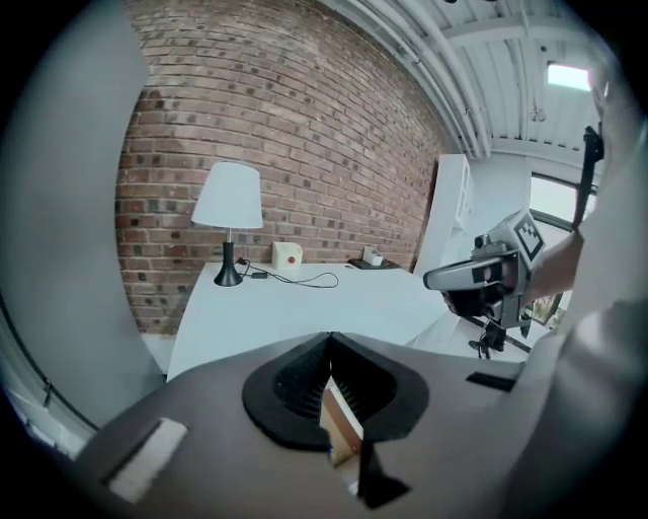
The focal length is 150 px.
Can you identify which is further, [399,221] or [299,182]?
[399,221]

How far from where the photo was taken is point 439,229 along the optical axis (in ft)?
4.186

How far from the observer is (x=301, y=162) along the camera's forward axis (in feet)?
2.136

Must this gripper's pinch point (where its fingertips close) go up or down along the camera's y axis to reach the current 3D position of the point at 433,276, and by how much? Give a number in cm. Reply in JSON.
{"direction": "up", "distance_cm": 2.9}

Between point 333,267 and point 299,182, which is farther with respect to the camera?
point 333,267

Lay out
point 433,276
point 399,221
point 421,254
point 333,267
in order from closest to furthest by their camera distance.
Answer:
point 433,276, point 333,267, point 399,221, point 421,254

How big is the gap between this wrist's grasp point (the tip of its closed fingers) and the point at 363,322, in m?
0.343

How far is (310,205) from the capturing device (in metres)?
0.749

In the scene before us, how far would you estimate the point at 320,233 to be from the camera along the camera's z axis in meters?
0.833

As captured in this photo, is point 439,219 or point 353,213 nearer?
point 353,213

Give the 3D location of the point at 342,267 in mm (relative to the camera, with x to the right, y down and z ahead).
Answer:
(96, 57, 893)

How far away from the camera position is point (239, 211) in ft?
1.192

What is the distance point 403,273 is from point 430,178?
3.656ft

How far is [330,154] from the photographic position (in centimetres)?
71.0

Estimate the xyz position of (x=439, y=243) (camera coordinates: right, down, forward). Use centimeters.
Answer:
(109.4, -13.2, 127.8)

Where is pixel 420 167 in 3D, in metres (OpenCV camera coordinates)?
(0.864, -0.824, 1.158)

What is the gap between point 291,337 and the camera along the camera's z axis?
0.314 m

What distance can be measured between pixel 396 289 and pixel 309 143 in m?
0.820

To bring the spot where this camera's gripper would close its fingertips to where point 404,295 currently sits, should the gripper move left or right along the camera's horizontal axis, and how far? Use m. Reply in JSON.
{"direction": "right", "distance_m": 0.345}

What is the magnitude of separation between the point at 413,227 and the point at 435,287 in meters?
1.417

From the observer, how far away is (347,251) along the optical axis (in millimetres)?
987

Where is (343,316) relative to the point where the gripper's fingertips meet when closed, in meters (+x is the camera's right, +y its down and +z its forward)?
(0.042, 0.118, 0.312)

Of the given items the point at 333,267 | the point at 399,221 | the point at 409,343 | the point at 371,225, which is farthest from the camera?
the point at 399,221

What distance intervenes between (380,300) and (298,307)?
0.318m

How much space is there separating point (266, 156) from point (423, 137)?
1.448 meters

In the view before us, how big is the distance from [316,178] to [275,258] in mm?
440

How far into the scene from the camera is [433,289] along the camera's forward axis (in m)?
0.175
